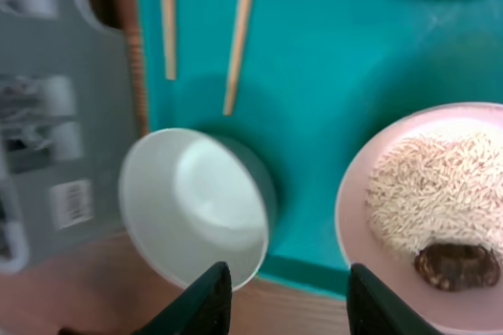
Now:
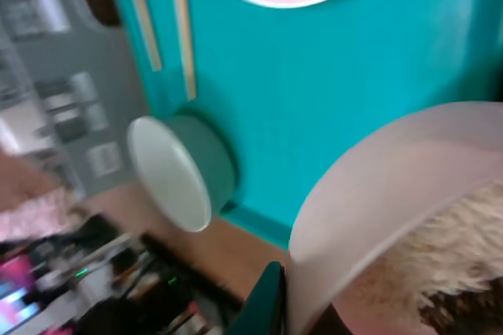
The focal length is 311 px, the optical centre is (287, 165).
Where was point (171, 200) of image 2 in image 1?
[174, 259]
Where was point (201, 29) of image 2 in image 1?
[259, 26]
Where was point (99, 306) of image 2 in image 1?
out of view
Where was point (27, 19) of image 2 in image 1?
out of view
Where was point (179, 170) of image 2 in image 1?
[181, 217]
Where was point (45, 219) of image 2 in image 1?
out of view
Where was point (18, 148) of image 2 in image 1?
out of view
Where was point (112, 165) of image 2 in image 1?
[80, 213]
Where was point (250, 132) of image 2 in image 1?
[314, 149]
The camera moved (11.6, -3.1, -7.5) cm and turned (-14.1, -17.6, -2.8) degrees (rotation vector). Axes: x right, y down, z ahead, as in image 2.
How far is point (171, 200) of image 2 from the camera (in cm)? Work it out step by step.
Match in image 1: (174, 259)
Lens distortion: small
With the camera's turn undone = (174, 259) rotated by (14.1, 17.6, 2.8) degrees = (275, 173)
Disparity in x = 275 - 171 = 104 px
Pixels from centre = 275 - 287 = -12 px
Depth = (focal length * move right - pixels from centre * move ahead) / disparity = (311 * 11.6 - (-12) * (-7.5)) / 104 = (3607.6 - 90) / 104 = 3517.6 / 104 = 33.8 cm
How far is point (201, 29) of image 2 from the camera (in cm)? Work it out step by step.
Match in image 1: (259, 26)
Lens distortion: small
With the camera's turn undone = (259, 26) rotated by (14.1, 17.6, 2.8) degrees = (370, -84)
Disparity in x = 370 - 201 = 169 px
Pixels from centre = 370 - 287 = 83 px
Depth = (focal length * move right - pixels from centre * move ahead) / disparity = (311 * 11.6 - 83 * (-7.5)) / 169 = (3607.6 - (-622.5)) / 169 = 4230.1 / 169 = 25.0 cm
